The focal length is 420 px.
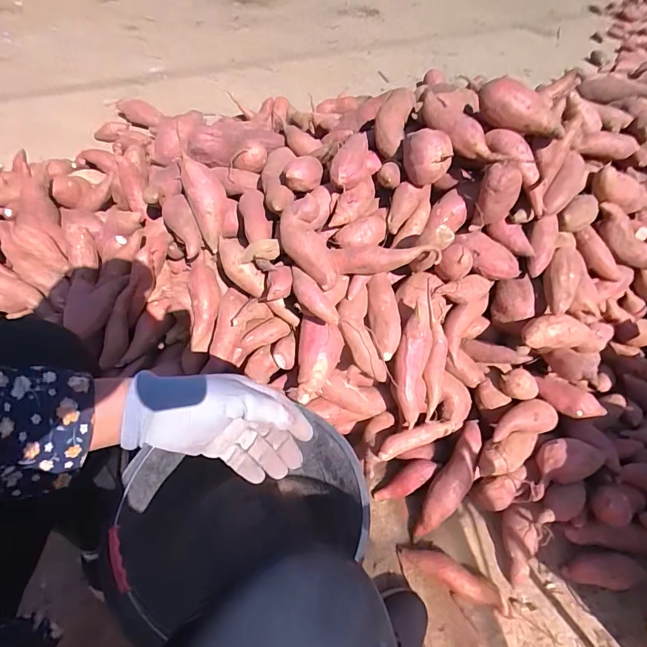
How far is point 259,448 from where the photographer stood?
39.0 cm

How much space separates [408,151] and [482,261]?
0.217 metres

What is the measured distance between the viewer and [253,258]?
2.166 feet

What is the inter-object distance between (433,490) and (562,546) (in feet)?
0.746

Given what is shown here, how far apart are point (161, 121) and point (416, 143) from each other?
38.76 inches

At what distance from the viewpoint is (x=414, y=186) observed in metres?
0.668

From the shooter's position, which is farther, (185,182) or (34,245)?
(34,245)

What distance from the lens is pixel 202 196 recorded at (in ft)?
2.380

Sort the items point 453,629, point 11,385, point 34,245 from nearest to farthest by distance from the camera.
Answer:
1. point 11,385
2. point 453,629
3. point 34,245

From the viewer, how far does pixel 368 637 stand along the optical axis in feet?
0.787

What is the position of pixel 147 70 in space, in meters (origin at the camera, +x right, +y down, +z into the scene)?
(-0.742, -1.065, 1.771)

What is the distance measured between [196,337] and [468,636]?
620mm

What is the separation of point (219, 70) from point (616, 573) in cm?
209.5

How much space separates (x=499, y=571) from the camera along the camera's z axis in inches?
25.77

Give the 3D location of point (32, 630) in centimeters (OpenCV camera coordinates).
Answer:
(-24.2, 25.5, 34.9)

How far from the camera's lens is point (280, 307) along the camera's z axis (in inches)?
28.22

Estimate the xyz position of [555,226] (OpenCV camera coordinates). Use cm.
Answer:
(39.4, -16.5, 71.2)

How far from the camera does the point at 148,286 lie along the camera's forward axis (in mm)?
751

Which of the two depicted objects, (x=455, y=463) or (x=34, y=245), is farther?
(x=34, y=245)

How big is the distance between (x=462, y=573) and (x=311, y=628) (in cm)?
48.6

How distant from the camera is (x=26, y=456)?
27.9 centimetres

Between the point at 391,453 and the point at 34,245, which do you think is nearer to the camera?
the point at 391,453

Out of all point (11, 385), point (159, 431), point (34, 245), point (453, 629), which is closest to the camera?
point (11, 385)
